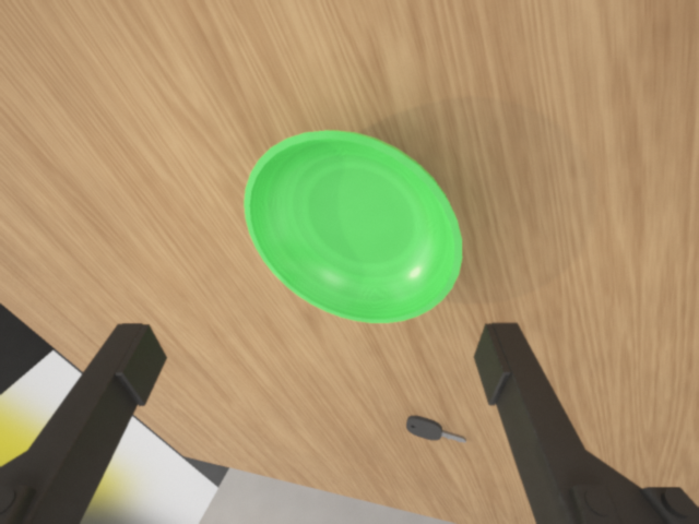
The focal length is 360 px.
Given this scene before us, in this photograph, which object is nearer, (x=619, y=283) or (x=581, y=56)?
(x=581, y=56)

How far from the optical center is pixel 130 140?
0.662ft

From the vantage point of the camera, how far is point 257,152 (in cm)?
17.8

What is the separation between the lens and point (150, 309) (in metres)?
0.324

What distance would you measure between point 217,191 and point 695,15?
0.201 metres

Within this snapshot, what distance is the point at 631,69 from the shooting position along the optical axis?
111 mm

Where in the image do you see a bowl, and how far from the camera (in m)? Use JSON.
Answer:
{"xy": [353, 226], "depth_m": 0.181}

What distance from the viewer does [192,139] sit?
0.186m

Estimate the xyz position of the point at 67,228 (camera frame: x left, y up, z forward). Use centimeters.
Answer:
(22.4, 2.6, 28.6)

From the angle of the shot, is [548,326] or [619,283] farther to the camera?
[548,326]

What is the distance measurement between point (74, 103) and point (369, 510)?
62.0 centimetres

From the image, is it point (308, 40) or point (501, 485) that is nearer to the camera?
point (308, 40)

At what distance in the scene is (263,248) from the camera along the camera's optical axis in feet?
0.606

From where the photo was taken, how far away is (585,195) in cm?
13.8

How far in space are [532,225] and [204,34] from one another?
15.9cm

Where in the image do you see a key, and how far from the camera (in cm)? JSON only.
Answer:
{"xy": [429, 429], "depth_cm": 28.1}

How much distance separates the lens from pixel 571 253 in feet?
0.507

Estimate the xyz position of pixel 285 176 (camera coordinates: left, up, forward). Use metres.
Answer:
(0.030, 0.040, 0.167)

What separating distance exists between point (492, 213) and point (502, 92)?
4.9 centimetres
